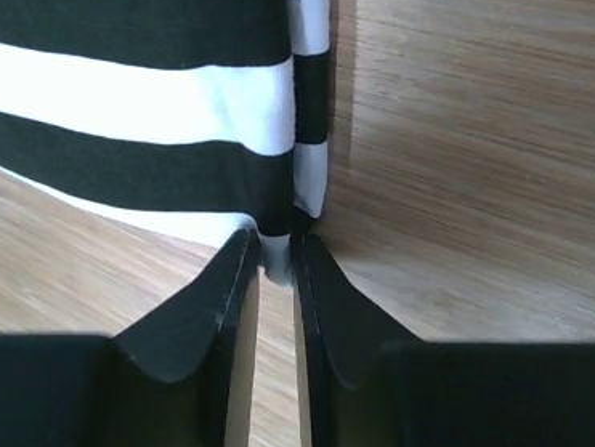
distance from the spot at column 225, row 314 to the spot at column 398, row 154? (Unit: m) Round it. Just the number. 0.05
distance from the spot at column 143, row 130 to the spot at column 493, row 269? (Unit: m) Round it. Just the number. 0.08
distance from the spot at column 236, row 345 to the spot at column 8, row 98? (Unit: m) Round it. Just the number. 0.12
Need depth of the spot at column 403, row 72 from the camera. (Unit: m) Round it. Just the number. 0.12
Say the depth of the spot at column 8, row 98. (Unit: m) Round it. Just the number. 0.17
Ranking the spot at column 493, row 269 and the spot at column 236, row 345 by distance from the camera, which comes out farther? spot at column 493, row 269
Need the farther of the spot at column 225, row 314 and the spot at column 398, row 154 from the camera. spot at column 398, row 154
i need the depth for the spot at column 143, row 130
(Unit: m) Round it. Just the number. 0.15
